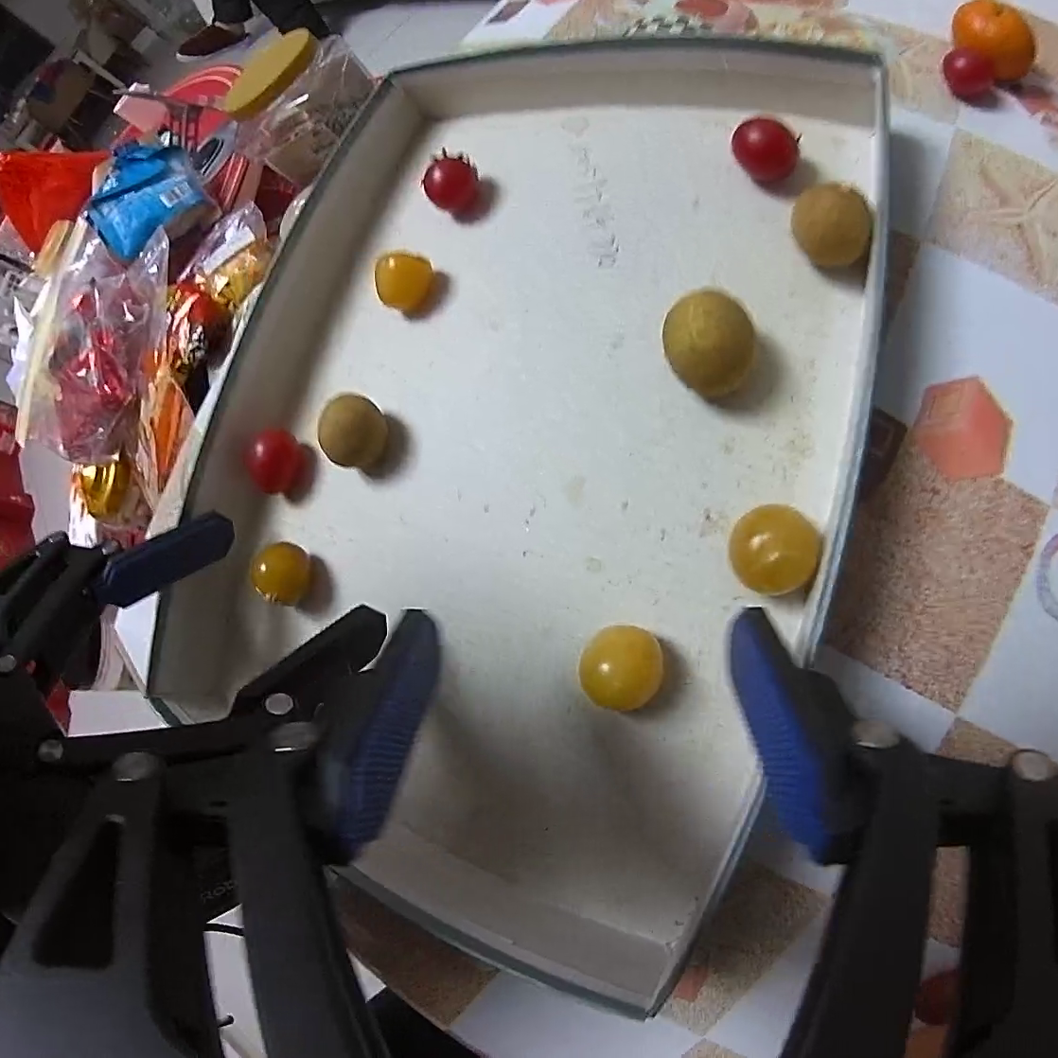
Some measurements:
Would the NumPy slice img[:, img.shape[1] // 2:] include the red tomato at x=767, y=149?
yes
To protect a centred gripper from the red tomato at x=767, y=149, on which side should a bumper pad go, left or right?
right
